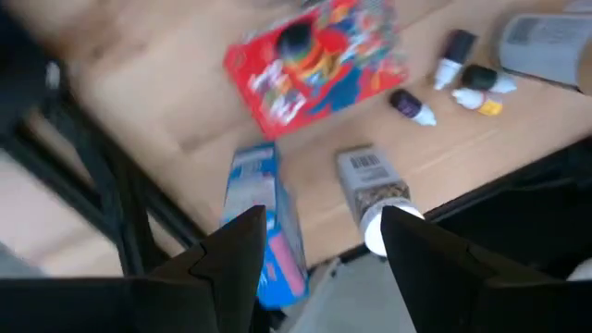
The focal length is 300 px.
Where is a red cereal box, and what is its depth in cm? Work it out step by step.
Position in the image: (311, 66)
Endpoints: (242, 95), (396, 27)
Size in the image = √((396 - 242)² + (95 - 27)²) = 168 px
True size ≈ 12.3 cm
Depth = focal length · true size / size in the image = 300 · 12.3 / 168 = 22.0 cm
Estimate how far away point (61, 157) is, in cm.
27.3
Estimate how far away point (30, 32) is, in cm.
22.6
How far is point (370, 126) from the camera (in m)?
0.29
